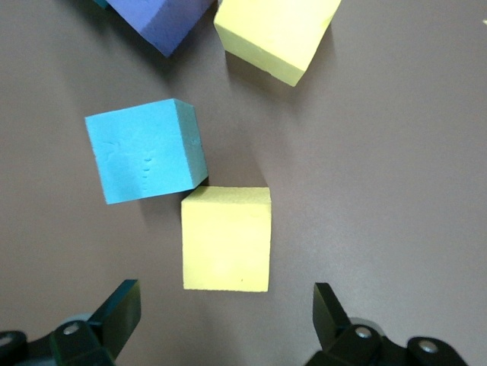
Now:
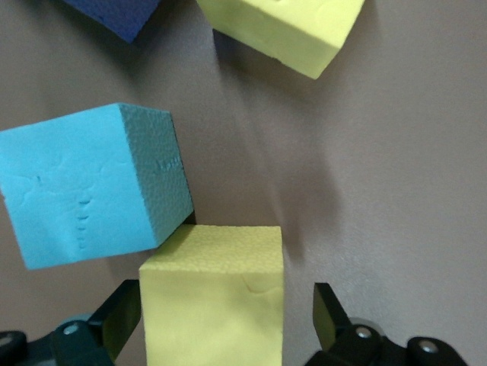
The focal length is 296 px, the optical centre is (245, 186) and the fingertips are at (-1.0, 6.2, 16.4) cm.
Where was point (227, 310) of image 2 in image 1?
[237, 228]
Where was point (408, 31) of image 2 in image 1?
[354, 58]
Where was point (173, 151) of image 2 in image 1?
[196, 132]
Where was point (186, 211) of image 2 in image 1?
[204, 173]
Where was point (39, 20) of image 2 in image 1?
[103, 39]
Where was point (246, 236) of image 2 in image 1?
[246, 191]
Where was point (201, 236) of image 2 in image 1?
[215, 191]
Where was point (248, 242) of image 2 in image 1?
[247, 193]
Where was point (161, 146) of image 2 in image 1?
[191, 128]
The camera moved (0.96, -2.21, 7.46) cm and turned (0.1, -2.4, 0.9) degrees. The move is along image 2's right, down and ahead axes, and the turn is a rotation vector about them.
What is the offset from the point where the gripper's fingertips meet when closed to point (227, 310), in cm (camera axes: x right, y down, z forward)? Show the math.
Same point in image 1: (237, 228)
Lens distortion: small
Corrected for the turn = (237, 228) rotated by (-0.1, 2.4, -0.9) degrees = (250, 229)
Shift in y = 229 - 310 = -81 px
Pixels from centre = 229 - 186 = 43 px
Depth = (focal length · move down - pixels from centre · move ahead) / shift = (296 · (-2.21) - 43 · 7.46) / (-81) = (-654.16 - 320.78) / (-81) = -974.94 / (-81) = 12.0 cm
Right of the camera = (x - centre x) · depth / focal length = (227 - 245) · 12.0 / 296 = -0.7 cm
Down from the camera = (y - centre y) · depth / focal length = (310 - 186) · 12.0 / 296 = 5.0 cm
Offset = (right, down, depth) - fingertips = (-0.7, 5.0, 12.0) - (-1.0, 6.2, 16.4) = (0.3, -1.2, -4.4) cm
Between the fingers? maybe
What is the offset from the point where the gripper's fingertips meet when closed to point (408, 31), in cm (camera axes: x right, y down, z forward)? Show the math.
Same point in image 1: (354, 58)
Lens distortion: small
Corrected for the turn = (354, 58) rotated by (-0.1, 2.4, -0.9) degrees = (366, 55)
Shift in x = 366 - 408 = -42 px
Pixels from centre = 366 - 245 = 121 px
Depth = (focal length · move right - pixels from centre · move ahead) / shift = (296 · 0.96 - 121 · 7.46) / (-42) = (284.16 - 902.66) / (-42) = -618.5 / (-42) = 14.7 cm
Right of the camera = (x - centre x) · depth / focal length = (408 - 245) · 14.7 / 296 = 8.1 cm
Down from the camera = (y - centre y) · depth / focal length = (31 - 186) · 14.7 / 296 = -7.7 cm
Offset = (right, down, depth) - fingertips = (8.1, -7.7, 14.7) - (-1.0, 6.2, 16.4) = (9.1, -13.9, -1.7) cm
Between the fingers? no
